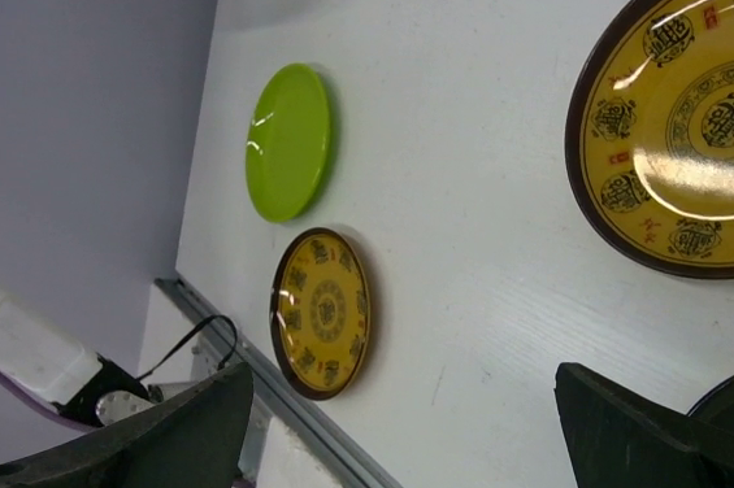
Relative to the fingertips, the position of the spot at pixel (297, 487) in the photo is lower.
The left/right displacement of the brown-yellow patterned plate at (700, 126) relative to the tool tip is 14 centimetres to the right.
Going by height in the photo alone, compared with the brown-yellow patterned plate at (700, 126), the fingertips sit lower.
